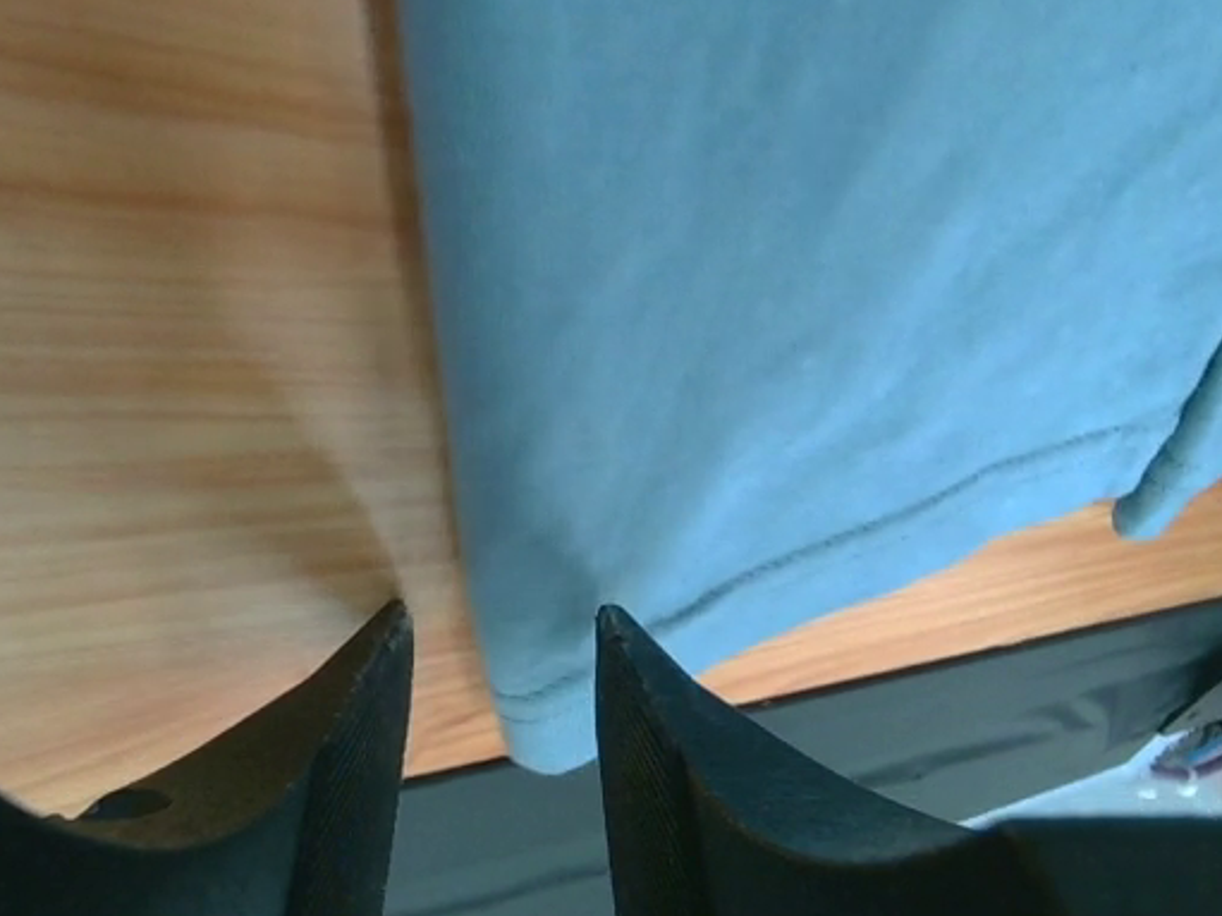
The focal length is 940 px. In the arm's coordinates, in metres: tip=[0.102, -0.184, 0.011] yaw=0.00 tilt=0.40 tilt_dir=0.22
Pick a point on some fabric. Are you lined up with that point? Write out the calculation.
Fabric: at (842, 230)
Where the gripper would land: (493, 615)
Gap right in the image ≈ 0.052 m
Gap up in the image ≈ 0.057 m
Image right, in the arm's axes = (cos(yaw), sin(yaw)) = (cos(0.00), sin(0.00)) = (1.000, 0.000)
Image up, in the arm's axes = (-sin(yaw), cos(yaw)) = (0.000, 1.000)
Move = gap right × image right + gap up × image up = 0.052 × (1.000, 0.000) + 0.057 × (0.000, 1.000) = (0.052, 0.057) m
New position = tip + move = (0.102, -0.184) + (0.052, 0.057) = (0.154, -0.127) m
Distance to move = √(0.052² + 0.057²) = 0.077 m
Lined up (within 0.02 m)? 0.077 ≥ 0.02, so no
